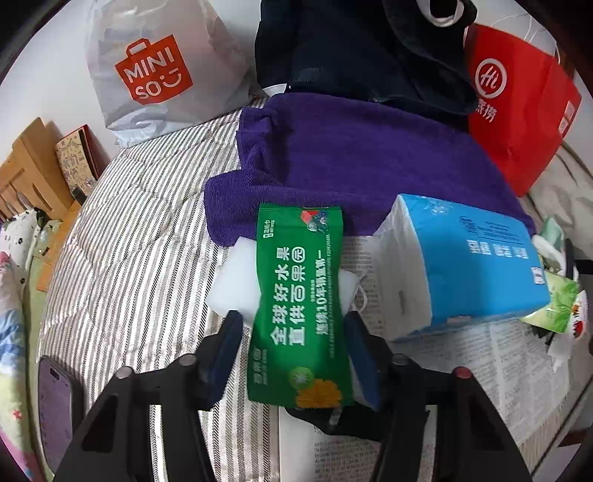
1. Which would the camera see as farther away: the surface at <132, 141> or the surface at <324, 203>?
Probably the surface at <132, 141>.
2. How far is it from the surface at <286, 433> over to the surface at <411, 296> in cm?
Just about 11.0 cm.
3. Depth estimate for the surface at <286, 433>, please. (Unit: cm)
The depth is 10.8 cm.
4. Is the surface at <463, 187> in front of the surface at <470, 269>, as seen from the camera? Reply YES or NO.
NO
